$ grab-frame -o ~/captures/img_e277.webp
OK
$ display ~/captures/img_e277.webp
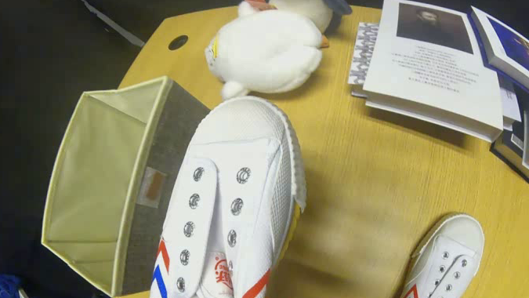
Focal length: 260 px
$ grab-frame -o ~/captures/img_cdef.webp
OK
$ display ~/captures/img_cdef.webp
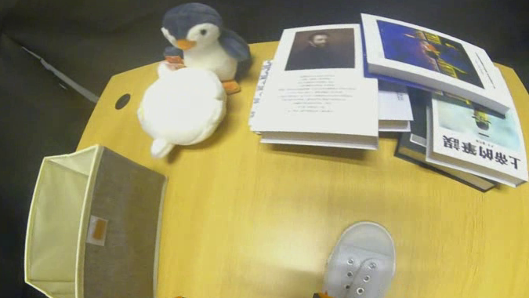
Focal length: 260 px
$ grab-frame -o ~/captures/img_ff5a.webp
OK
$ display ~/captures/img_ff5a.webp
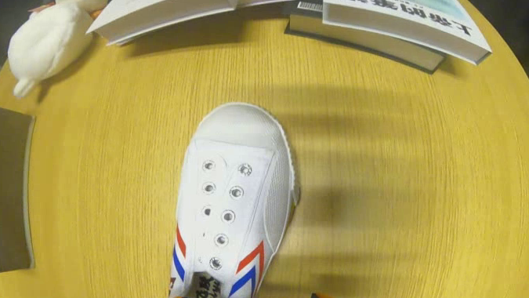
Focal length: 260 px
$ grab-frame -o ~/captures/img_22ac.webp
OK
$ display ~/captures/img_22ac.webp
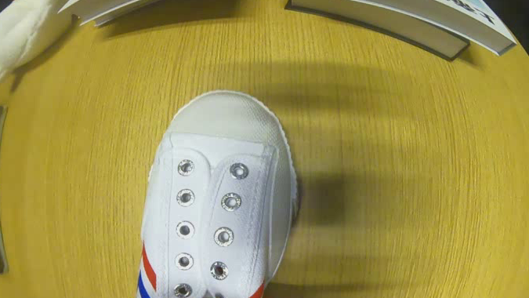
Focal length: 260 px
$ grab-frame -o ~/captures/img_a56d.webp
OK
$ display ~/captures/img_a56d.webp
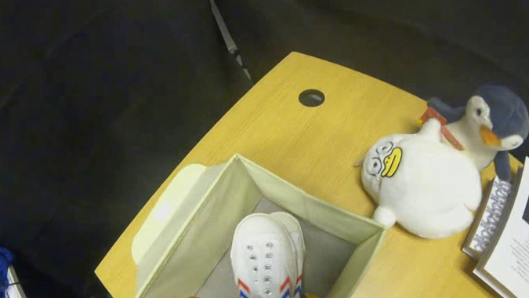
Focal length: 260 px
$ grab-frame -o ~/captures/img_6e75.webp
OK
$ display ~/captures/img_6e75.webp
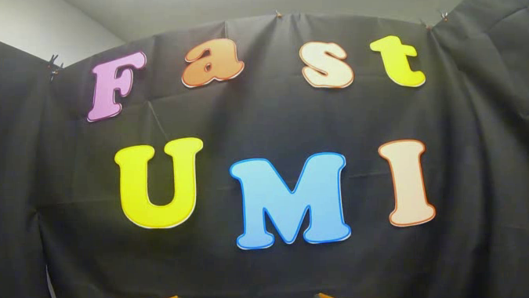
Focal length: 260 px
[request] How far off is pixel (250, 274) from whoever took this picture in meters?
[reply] 0.699 meters.
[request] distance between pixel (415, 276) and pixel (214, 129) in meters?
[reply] 0.886 meters.
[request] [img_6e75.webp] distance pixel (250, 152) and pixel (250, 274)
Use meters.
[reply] 0.439 meters.
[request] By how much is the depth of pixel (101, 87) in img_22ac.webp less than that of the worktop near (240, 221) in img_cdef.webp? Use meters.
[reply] 0.166 meters.
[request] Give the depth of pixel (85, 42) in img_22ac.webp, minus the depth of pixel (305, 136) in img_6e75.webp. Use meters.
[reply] -0.582 meters.
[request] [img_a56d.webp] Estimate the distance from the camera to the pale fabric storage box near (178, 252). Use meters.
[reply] 0.265 meters.
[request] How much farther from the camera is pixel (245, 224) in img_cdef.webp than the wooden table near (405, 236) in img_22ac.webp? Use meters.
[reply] 0.208 meters.
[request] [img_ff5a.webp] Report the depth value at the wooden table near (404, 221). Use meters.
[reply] 0.199 meters.
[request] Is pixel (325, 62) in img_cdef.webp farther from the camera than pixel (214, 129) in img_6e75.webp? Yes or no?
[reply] No.
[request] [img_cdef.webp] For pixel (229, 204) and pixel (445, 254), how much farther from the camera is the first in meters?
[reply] 0.124 meters.
